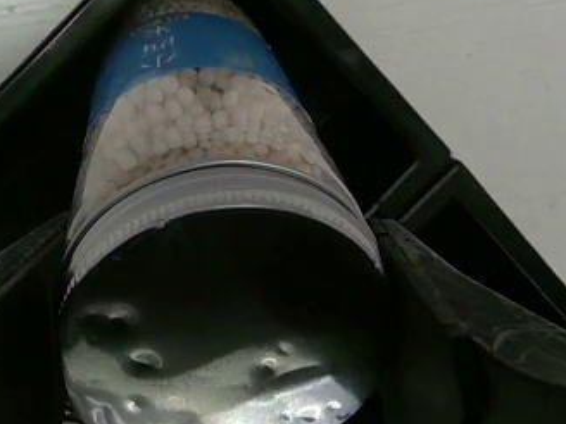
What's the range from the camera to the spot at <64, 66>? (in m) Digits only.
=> 0.185
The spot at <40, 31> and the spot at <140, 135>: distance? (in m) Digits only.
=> 0.143
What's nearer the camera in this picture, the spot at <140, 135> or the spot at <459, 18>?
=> spot at <140, 135>
